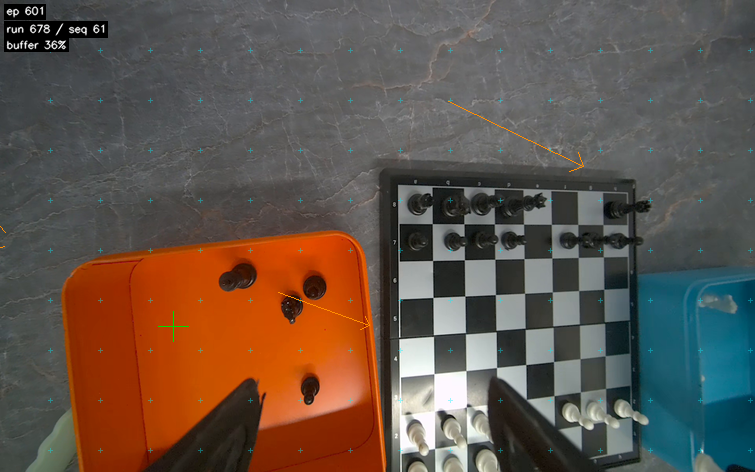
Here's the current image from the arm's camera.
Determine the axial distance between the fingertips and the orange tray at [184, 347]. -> 98 mm
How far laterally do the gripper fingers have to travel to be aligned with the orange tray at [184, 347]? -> 155 mm left
